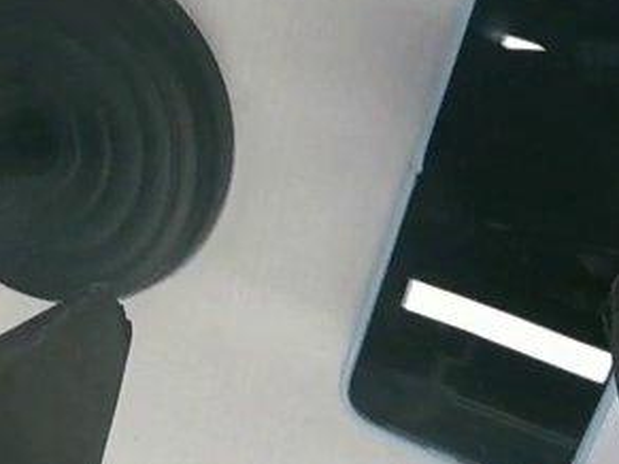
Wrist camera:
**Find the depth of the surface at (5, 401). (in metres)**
0.104

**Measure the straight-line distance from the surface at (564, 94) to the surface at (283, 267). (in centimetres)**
10.1

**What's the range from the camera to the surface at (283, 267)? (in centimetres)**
26.1

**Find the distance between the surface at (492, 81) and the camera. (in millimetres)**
219

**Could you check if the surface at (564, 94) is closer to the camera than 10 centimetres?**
No

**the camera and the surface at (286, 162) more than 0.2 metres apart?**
Yes

